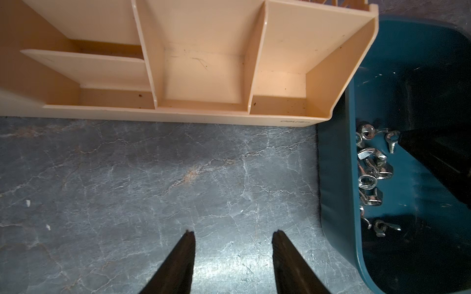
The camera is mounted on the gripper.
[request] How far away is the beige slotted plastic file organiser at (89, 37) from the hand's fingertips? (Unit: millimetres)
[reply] 194 millimetres
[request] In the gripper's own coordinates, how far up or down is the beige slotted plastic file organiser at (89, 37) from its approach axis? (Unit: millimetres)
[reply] up by 102 millimetres
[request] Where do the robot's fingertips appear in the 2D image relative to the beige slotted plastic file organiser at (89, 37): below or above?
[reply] below
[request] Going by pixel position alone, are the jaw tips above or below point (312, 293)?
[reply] above
